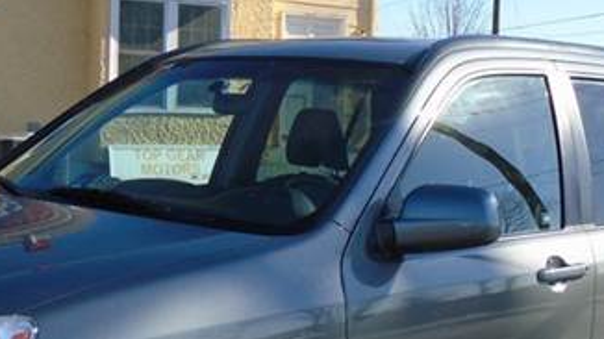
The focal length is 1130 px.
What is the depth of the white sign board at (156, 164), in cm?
389.3
